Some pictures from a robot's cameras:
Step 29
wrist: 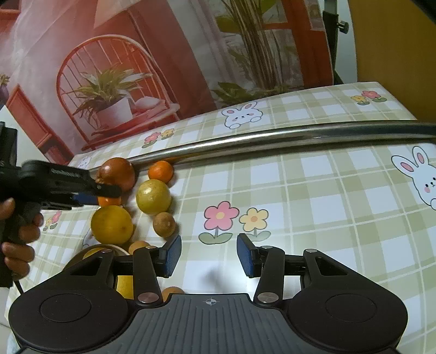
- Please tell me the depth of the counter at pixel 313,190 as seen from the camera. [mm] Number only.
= 201
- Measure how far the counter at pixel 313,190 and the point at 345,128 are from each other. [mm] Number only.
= 96
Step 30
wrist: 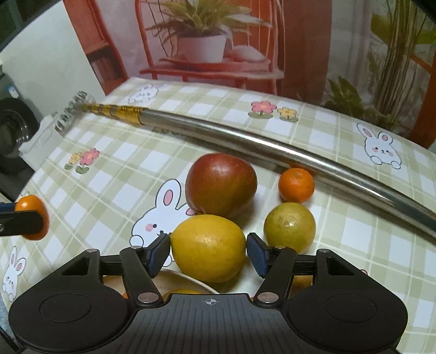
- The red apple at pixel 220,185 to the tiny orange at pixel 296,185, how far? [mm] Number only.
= 76
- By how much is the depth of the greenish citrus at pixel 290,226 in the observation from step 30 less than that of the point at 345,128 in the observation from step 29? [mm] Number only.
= 54
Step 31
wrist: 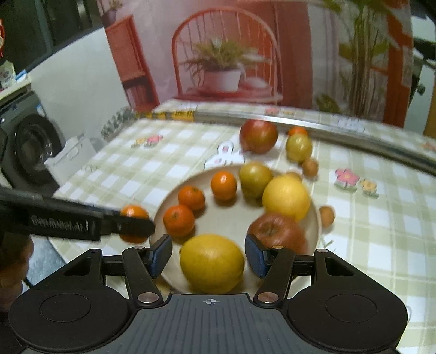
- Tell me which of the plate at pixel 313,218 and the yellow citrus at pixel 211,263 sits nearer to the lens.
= yellow citrus
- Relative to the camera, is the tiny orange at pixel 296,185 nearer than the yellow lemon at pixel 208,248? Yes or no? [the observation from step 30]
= No
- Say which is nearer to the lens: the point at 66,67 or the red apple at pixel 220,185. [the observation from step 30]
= red apple at pixel 220,185
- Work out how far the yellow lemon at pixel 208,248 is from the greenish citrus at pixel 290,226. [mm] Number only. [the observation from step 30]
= 71
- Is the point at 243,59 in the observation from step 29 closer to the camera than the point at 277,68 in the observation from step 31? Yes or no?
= Yes
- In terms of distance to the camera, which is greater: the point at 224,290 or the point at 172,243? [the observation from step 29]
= point at 224,290
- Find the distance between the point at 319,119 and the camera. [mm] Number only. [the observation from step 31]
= 418
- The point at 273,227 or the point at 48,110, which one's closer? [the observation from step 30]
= point at 273,227
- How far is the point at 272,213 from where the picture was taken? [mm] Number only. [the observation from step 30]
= 167
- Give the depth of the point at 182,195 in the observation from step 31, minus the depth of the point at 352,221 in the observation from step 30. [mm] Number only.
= 85
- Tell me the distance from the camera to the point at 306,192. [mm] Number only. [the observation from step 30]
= 182
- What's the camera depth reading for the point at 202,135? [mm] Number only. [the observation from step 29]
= 354
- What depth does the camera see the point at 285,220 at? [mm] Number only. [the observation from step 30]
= 156
